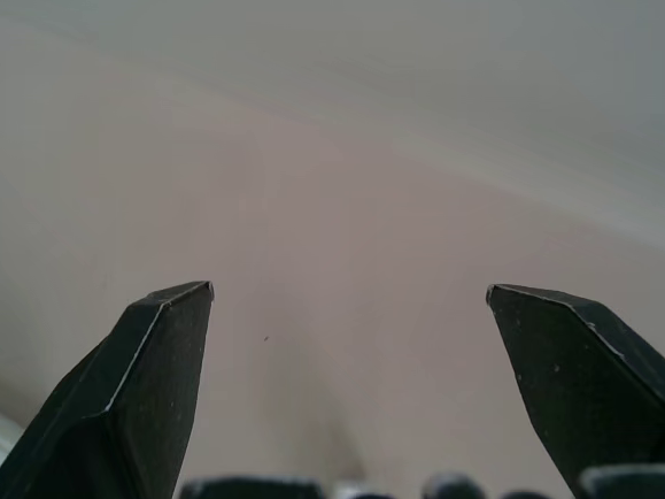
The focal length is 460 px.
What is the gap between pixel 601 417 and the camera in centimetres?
6.9

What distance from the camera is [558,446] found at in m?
0.079

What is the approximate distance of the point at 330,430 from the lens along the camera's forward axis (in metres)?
0.234

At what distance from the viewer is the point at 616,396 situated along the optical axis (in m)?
0.066

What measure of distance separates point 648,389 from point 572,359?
0.54 inches

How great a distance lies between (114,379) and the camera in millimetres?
60

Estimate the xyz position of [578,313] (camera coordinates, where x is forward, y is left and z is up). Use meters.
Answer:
(0.075, -0.040, -0.010)

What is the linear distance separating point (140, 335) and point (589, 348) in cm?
6.9

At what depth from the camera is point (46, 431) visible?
0.179ft

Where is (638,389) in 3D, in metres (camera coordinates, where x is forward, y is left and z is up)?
(0.063, -0.042, -0.019)

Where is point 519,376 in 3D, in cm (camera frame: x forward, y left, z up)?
(9.2, -3.7, -2.5)

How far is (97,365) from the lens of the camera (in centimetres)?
6.2

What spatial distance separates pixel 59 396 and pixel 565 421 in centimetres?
7.8

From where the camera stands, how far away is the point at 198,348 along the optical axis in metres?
0.092

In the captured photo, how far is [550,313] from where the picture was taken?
8.1 centimetres
